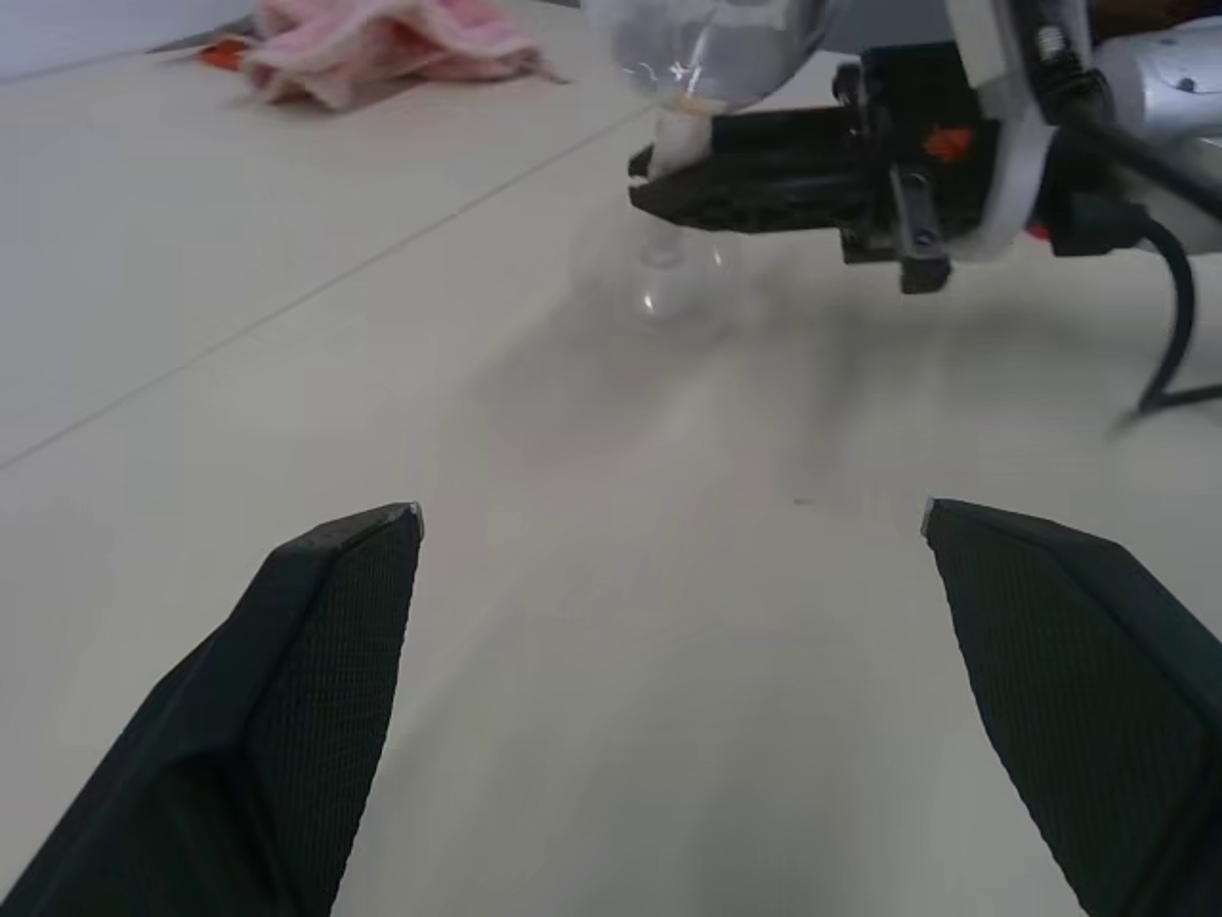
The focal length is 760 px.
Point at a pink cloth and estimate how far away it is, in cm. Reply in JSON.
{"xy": [329, 46], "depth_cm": 52.3}
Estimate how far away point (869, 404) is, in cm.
29.7
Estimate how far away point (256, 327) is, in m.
0.33
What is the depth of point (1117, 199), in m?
0.23
